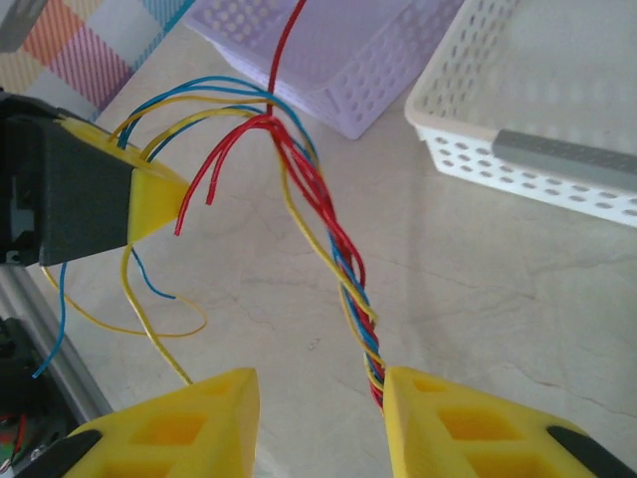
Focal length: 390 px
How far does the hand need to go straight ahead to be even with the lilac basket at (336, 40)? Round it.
about 17 inches

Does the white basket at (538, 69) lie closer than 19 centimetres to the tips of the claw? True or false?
false

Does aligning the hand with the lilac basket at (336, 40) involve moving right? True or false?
true

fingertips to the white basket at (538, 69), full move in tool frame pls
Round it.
right by 7 inches; up by 2 inches; forward by 11 inches

